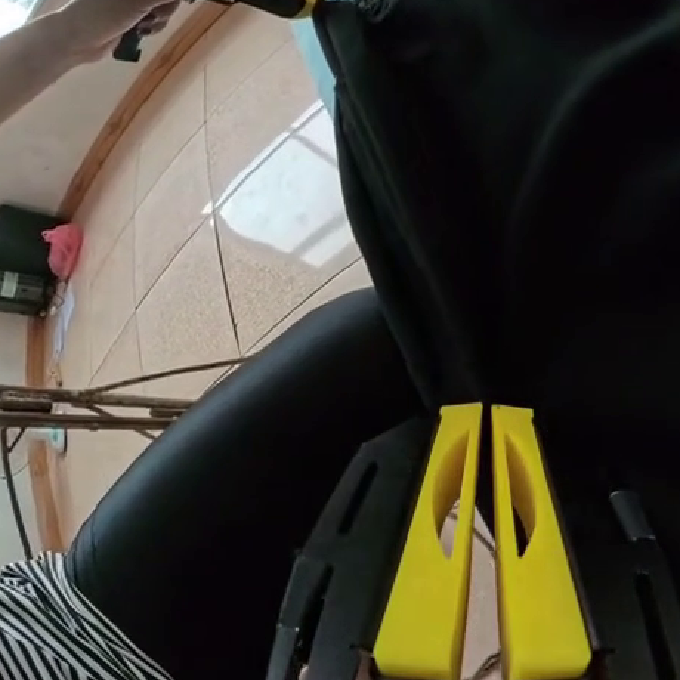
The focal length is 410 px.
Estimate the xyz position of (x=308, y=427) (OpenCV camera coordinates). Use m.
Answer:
(-0.021, 0.053, 0.260)

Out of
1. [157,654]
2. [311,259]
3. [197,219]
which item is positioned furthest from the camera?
[197,219]

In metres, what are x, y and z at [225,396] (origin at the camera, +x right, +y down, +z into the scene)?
(-0.078, 0.035, 0.280)

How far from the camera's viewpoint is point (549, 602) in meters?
0.053

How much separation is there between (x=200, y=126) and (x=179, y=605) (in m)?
1.926

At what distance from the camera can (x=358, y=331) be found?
0.268m

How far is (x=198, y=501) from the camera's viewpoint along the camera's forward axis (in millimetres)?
255

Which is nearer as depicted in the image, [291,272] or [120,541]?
[120,541]

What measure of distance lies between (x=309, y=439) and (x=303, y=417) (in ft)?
0.047

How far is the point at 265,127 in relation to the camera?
4.634ft

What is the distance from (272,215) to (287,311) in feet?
1.073

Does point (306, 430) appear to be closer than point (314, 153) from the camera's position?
Yes

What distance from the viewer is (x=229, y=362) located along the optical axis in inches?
48.69

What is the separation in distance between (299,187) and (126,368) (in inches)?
43.08

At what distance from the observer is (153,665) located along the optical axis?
0.214 metres

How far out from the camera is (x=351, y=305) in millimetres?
281

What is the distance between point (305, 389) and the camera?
263 millimetres

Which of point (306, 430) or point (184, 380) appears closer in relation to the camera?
point (306, 430)

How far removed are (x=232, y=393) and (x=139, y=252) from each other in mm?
1833

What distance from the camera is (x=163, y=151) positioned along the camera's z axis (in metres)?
1.937

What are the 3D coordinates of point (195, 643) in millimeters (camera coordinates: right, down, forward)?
(-114, 192, 235)

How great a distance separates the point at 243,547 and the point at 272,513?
3.1 cm

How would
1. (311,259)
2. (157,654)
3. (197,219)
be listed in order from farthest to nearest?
(197,219) → (311,259) → (157,654)
